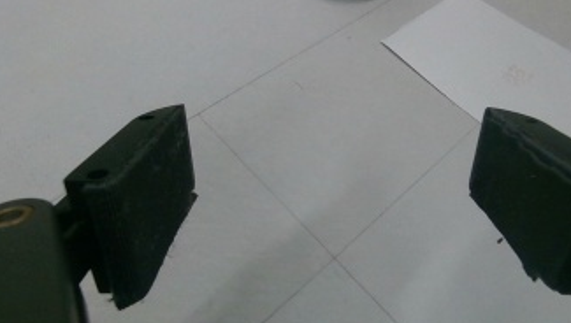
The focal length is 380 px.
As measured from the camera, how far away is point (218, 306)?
0.131m

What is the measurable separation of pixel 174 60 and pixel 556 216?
17.8cm

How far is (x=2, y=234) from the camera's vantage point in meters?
0.065

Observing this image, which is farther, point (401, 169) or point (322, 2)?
point (322, 2)

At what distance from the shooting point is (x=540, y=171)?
7.5 centimetres

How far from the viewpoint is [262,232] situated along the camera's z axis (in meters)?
0.146

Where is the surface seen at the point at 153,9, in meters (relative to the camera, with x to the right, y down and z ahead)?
(-0.074, -0.086, 0.220)

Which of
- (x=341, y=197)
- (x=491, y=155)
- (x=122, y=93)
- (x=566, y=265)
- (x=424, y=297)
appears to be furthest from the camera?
(x=122, y=93)

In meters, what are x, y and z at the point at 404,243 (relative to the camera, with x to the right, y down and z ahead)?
(0.046, 0.031, 0.144)

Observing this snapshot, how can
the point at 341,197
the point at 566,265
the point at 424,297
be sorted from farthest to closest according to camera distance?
the point at 341,197 > the point at 424,297 > the point at 566,265

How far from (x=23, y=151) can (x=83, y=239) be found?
11.9cm

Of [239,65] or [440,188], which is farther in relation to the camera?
[239,65]

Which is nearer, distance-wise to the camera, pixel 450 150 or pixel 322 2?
pixel 450 150

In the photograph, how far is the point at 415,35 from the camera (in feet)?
0.684

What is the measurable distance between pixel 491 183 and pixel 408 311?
60 mm

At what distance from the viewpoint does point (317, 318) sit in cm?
12.9

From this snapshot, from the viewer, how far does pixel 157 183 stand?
87 millimetres

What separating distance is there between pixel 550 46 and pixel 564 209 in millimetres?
182

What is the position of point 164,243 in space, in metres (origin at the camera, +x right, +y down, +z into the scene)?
(-0.028, 0.019, 0.091)

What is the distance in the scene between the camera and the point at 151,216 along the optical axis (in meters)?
0.084

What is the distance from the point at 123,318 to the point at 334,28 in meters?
0.172

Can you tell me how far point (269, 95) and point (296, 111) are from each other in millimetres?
16

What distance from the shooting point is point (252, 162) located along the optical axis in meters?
0.164
